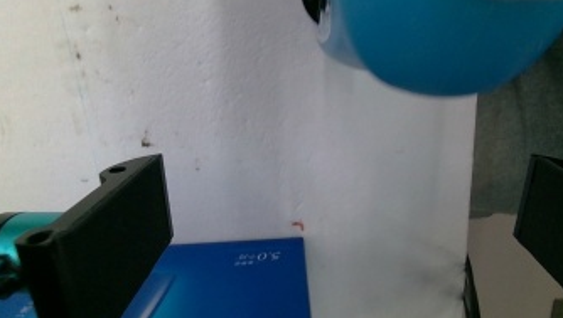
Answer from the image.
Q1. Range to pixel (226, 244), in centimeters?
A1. 30.1 centimetres

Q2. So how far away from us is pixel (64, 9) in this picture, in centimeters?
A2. 26.4 centimetres

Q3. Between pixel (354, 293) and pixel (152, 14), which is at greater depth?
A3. pixel (354, 293)

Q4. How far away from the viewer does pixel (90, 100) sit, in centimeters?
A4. 27.9 centimetres

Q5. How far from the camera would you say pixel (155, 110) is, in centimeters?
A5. 28.1 centimetres

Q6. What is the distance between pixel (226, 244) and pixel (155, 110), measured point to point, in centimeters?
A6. 11.9 centimetres

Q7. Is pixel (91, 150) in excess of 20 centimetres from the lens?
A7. yes

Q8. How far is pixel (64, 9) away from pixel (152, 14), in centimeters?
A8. 5.9 centimetres

